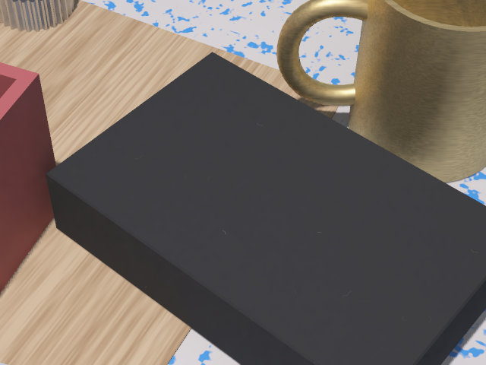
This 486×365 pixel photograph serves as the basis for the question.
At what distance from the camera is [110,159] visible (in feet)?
1.25

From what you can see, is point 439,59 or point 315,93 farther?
point 315,93

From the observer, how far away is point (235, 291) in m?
0.34

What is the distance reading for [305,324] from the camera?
327 mm

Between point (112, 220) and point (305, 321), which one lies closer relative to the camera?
point (305, 321)

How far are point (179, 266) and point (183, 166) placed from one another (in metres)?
0.05

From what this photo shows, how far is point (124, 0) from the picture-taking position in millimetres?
512

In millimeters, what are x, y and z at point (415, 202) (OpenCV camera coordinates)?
(68, 8, 367)

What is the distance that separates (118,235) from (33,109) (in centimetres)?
5.9

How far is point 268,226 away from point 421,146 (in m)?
0.09

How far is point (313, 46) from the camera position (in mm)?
488

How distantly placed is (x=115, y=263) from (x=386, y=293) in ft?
0.37

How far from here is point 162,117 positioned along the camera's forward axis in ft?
1.30

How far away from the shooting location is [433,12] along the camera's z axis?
437 mm

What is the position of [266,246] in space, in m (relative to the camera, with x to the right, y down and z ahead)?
(0.009, 0.024, 0.350)

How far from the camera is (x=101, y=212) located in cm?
36.1

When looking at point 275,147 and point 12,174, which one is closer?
point 12,174
